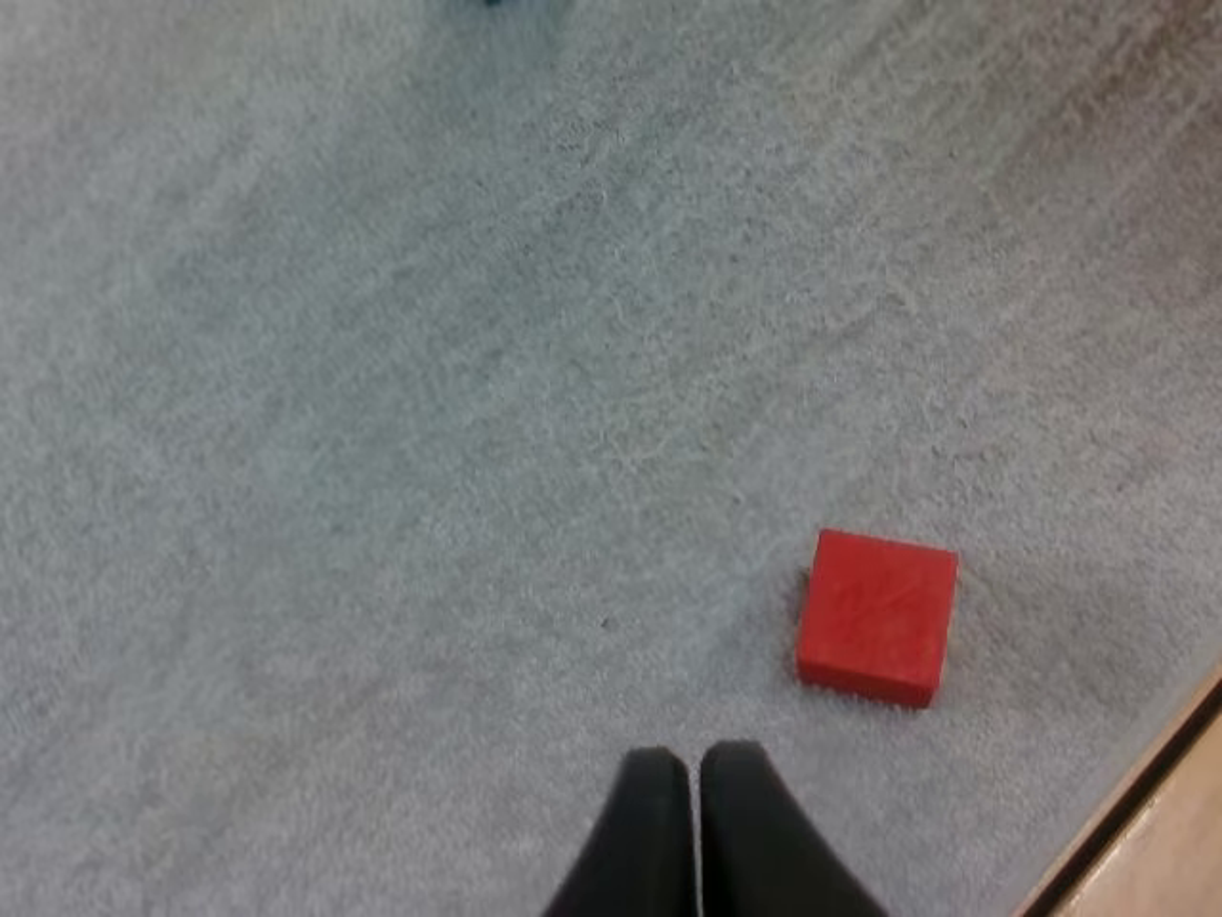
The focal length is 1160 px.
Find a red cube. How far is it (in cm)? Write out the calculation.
Pixel: (877, 618)
Endpoints: (861, 696), (888, 539)
Span in pixels = √((888 − 861)² + (696 − 539)²) = 159 px
Actual span ≈ 4.8 cm
Depth = focal length × actual span / span in pixels = 1160 × 4.8 / 159 = 35.0 cm
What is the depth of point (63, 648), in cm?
40.1
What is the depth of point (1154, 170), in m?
0.40
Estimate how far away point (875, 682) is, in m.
0.33
